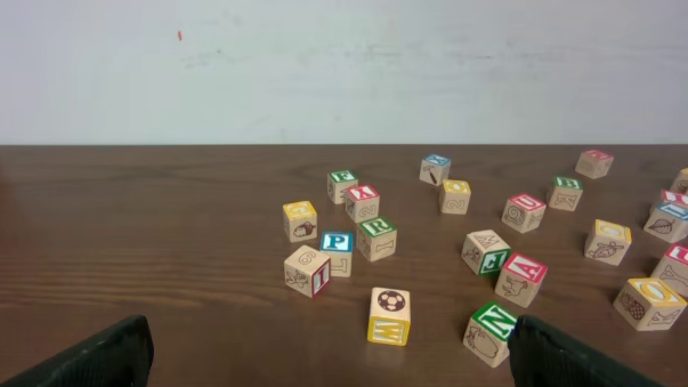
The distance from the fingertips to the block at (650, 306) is 322 millimetres.
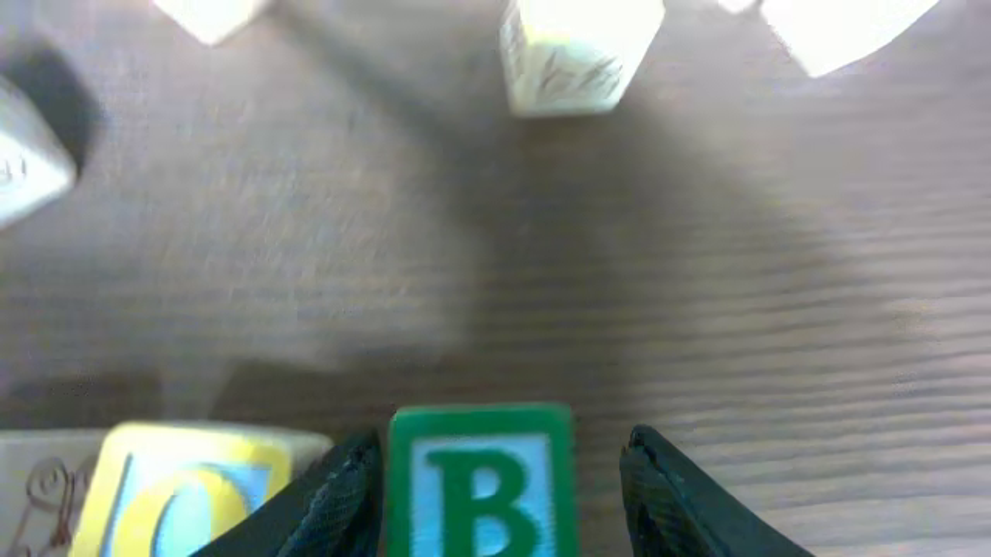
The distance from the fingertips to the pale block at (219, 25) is 131 millimetres.
